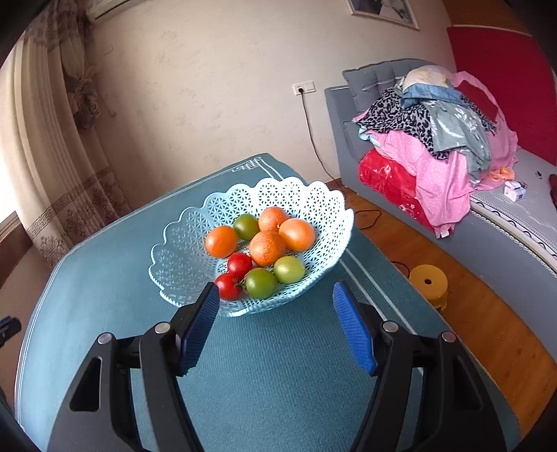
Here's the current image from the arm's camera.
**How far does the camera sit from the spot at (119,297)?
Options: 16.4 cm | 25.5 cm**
25.5 cm

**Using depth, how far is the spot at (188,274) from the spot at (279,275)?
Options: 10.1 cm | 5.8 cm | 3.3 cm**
10.1 cm

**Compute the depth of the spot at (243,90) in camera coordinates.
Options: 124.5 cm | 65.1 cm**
124.5 cm

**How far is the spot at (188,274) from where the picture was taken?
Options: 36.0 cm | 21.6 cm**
21.6 cm

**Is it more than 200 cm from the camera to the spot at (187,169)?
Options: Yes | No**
No

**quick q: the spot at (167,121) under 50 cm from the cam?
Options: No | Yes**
No

